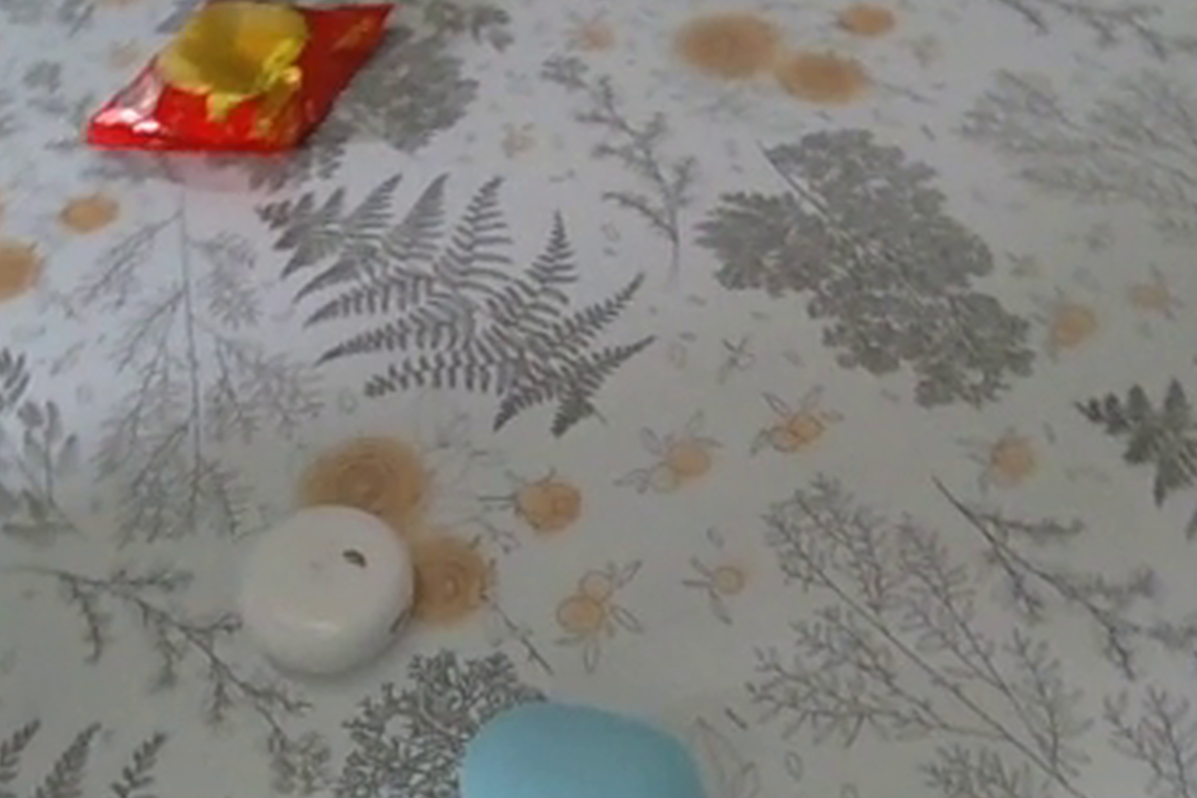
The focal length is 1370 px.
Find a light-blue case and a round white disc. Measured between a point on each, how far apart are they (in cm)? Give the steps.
Light-blue case: pixel (582, 796), depth ~ 32.4 cm
Round white disc: pixel (330, 586), depth ~ 37.3 cm
Offset across the image ~ 8.0 cm
Depth offset = 37.3 - 32.4 = 4.9 cm
Total distance = sqrt(offset across the image**2 + depth offset**2) = sqrt(8.0**2 + 4.9**2) = 9.4 cm
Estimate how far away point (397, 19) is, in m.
0.565
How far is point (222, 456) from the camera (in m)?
0.432
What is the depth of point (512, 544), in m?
0.401
